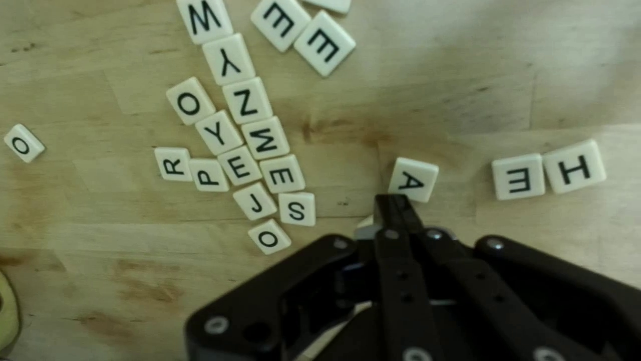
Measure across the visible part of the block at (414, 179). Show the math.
True span ≈ 2.0 cm
Opposite edges: (391, 173), (434, 185)
Span in pixels = √((434 − 391)² + (185 − 173)²) = 45 px
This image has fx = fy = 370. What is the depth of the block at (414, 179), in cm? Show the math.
Distance = focal length × true span ÷ span in pixels = 370 × 2.0 ÷ 45 = 16.4 cm
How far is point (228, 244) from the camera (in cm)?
22.2
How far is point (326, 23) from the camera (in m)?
0.141
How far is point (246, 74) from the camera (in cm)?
15.9
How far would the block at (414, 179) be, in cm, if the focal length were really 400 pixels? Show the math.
Distance = focal length × true span ÷ span in pixels = 400 × 2.0 ÷ 45 = 17.8 cm
